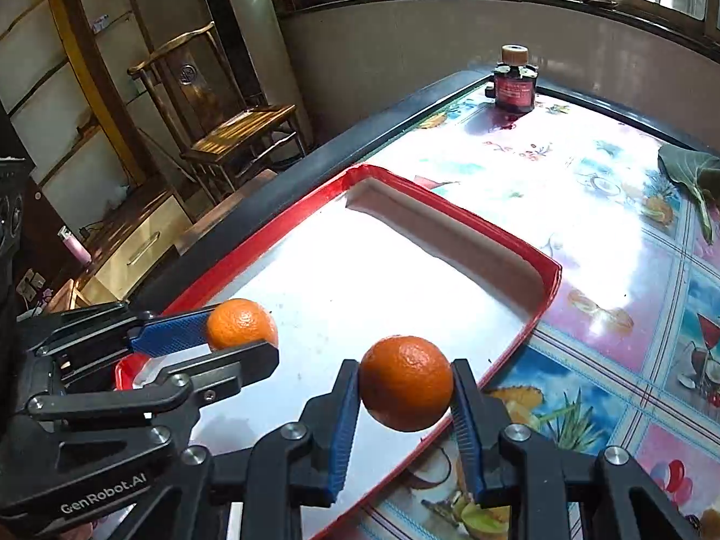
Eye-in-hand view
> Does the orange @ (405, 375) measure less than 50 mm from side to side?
yep
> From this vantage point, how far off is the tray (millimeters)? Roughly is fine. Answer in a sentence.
I'd say 258 mm.
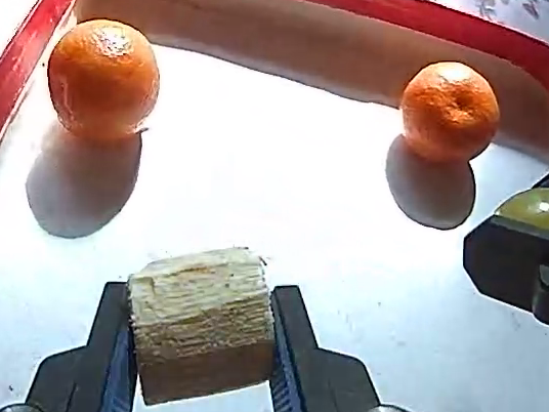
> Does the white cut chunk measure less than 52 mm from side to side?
yep
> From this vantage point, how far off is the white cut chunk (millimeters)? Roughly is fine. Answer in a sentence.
I'd say 106 mm.
